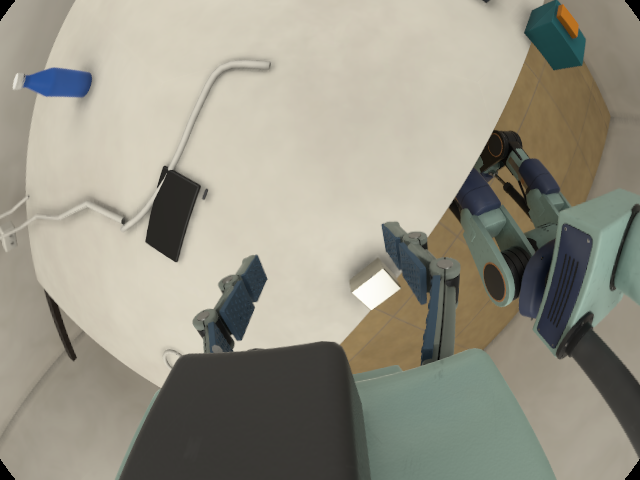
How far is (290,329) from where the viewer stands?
15.97 inches

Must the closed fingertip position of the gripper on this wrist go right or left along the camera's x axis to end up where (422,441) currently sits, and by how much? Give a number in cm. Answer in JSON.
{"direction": "right", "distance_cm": 1.6}

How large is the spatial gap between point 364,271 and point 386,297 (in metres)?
0.052

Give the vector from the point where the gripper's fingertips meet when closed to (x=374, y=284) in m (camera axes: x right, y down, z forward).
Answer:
(0.077, 0.048, 0.154)

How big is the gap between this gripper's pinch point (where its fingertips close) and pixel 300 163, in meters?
0.176

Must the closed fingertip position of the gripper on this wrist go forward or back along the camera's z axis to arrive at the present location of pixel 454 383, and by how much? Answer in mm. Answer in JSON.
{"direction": "back", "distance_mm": 136}

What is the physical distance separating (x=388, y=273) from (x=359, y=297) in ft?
0.183

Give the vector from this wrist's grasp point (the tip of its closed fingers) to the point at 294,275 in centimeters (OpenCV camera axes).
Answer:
(-4.1, 4.0, 19.1)

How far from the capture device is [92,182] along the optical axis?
30.1 centimetres

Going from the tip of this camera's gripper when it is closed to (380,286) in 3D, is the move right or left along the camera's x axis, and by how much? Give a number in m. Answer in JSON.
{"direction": "right", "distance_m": 0.086}

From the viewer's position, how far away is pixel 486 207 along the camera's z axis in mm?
409

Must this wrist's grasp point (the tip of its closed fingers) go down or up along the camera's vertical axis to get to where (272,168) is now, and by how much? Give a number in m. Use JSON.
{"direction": "up", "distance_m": 0.112}

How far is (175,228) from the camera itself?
1.074 feet

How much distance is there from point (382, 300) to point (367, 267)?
0.056 metres

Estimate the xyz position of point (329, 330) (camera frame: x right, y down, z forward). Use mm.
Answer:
(17, 165, 405)

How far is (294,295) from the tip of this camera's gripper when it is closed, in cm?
22.3

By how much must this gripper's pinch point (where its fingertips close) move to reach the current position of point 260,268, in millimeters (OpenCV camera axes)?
(-49, 7, 12)

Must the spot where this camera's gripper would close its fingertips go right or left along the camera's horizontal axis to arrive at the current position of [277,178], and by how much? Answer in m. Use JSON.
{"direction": "left", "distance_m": 0.059}

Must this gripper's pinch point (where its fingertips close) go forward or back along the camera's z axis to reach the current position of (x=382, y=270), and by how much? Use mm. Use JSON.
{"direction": "forward", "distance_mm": 146}

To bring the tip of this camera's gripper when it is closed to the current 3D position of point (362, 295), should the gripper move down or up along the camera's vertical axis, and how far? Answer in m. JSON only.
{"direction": "down", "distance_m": 0.066}
